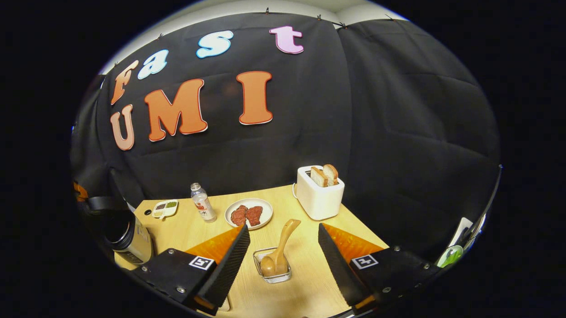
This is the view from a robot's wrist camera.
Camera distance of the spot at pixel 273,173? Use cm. 80.7
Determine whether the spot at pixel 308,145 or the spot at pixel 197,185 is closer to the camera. spot at pixel 197,185
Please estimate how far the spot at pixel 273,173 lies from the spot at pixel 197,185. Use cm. 42.9
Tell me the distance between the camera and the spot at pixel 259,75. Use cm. 60.3
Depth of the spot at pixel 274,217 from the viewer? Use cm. 53.9
